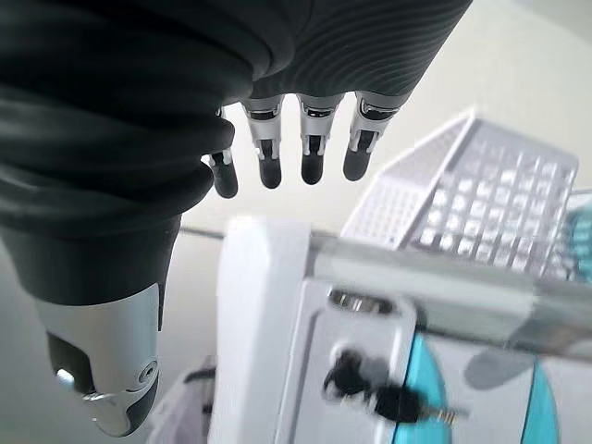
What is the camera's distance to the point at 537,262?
0.24 meters

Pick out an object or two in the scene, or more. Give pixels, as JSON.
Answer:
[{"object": "lock", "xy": [347, 371]}]
